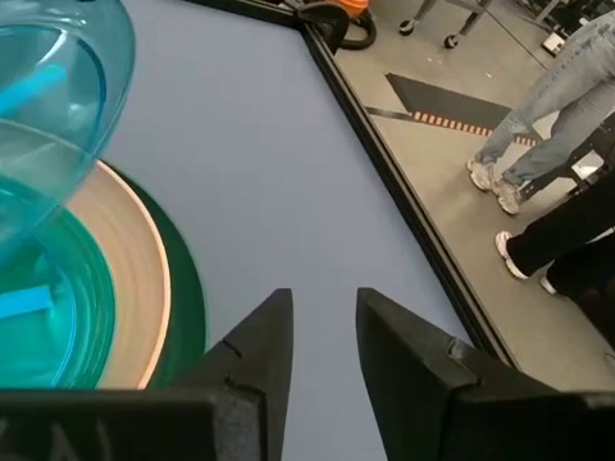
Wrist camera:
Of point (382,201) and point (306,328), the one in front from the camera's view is point (306,328).
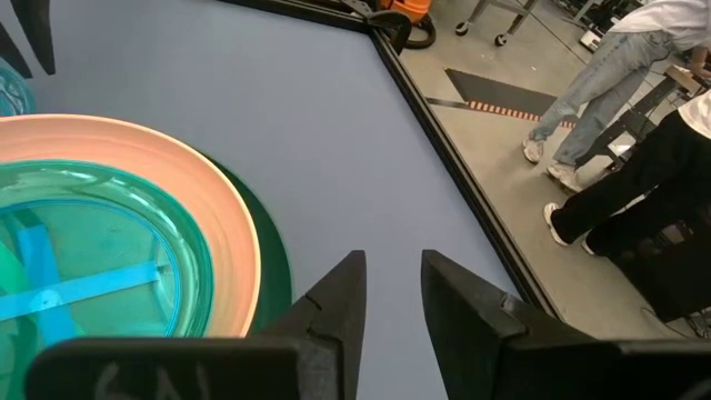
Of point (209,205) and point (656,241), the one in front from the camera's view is point (209,205).
